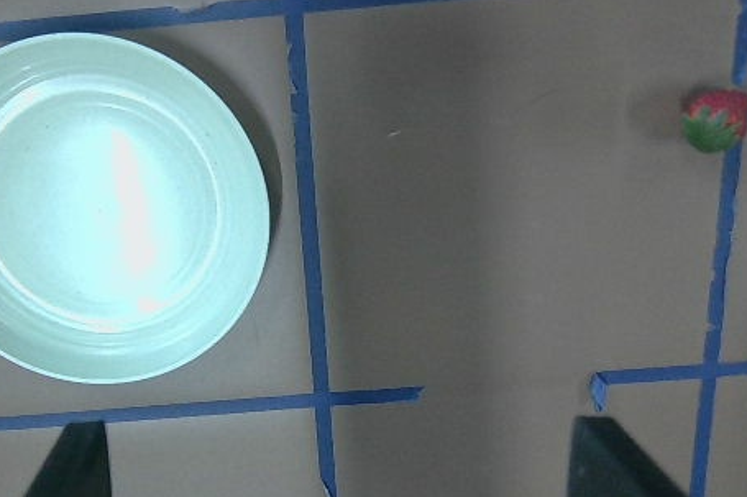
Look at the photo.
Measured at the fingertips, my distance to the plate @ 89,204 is 0.309 meters.
